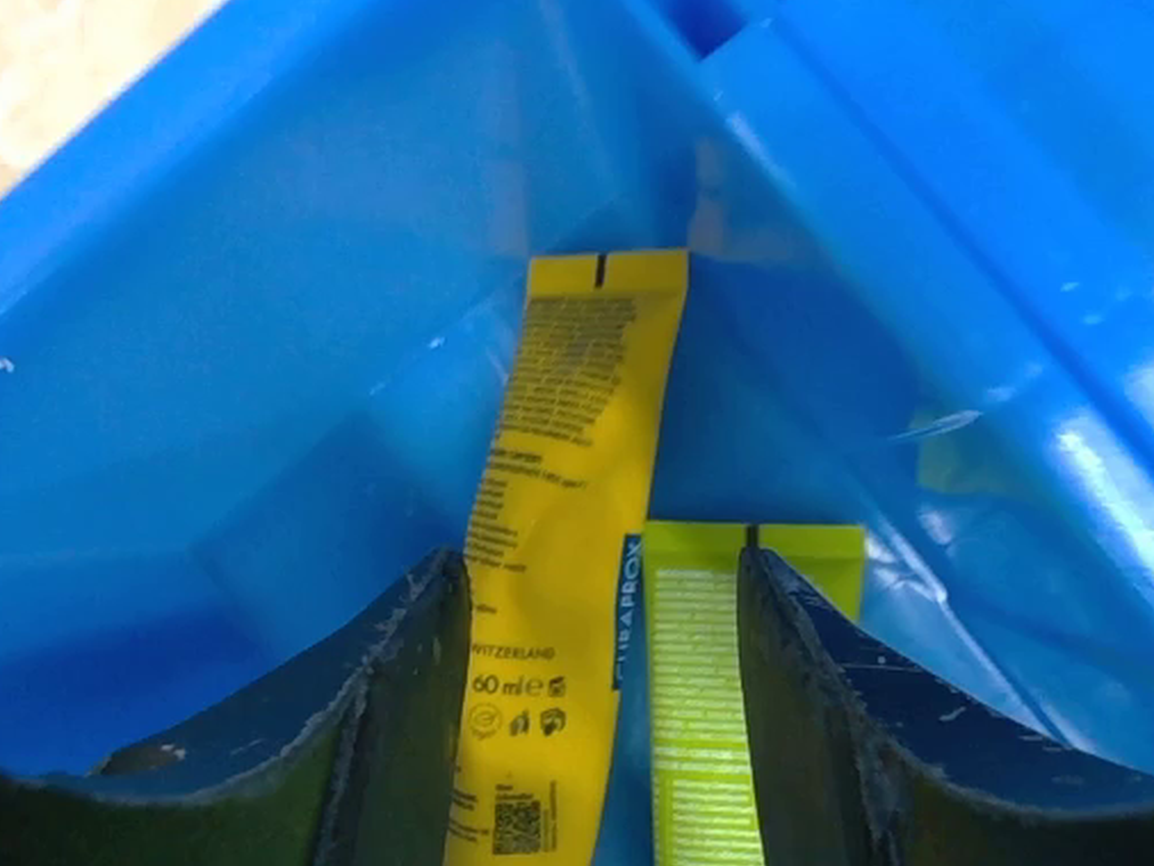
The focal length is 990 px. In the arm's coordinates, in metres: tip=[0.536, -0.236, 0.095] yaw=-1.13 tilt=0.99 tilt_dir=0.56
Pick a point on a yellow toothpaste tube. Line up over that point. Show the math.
Yellow toothpaste tube: at (569, 468)
Going straight down, the gripper lands at: (638, 570)
Gap right in the picture: about -0.011 m
Gap up in the picture: about 0.019 m
Picture right, in the arm's axes = (cos(yaw), sin(yaw)) = (cos(-1.13), sin(-1.13)) = (0.427, -0.904)
Picture up, in the arm's axes = (-sin(yaw), cos(yaw)) = (0.904, 0.427)
Move = gap right * picture right + gap up * picture up = -0.011 * (0.427, -0.904) + 0.019 * (0.904, 0.427) = (0.012, 0.018) m
New position = tip + move = (0.536, -0.236) + (0.012, 0.018) = (0.548, -0.218) m
Distance to move = sqrt(0.012^2 + 0.018^2) = 0.022 m
Lined up before moving (within 0.02 m)? 0.022 >= 0.02, so no
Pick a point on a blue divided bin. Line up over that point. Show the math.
Blue divided bin: at (1093, 162)
Going straight down, the gripper lands at: (638, 570)
Gap right in the picture: about 0.092 m
Gap up in the picture: about 0.084 m
Picture right, in the arm's axes = (cos(yaw), sin(yaw)) = (cos(-1.13), sin(-1.13)) = (0.427, -0.904)
Picture up, in the arm's axes = (-sin(yaw), cos(yaw)) = (0.904, 0.427)
Move = gap right * picture right + gap up * picture up = 0.092 * (0.427, -0.904) + 0.084 * (0.904, 0.427) = (0.115, -0.047) m
New position = tip + move = (0.536, -0.236) + (0.115, -0.047) = (0.651, -0.283) m
Distance to move = sqrt(0.115^2 + (-0.047)^2) = 0.124 m
Lined up before moving (within 0.02 m)? 0.124 >= 0.02, so no
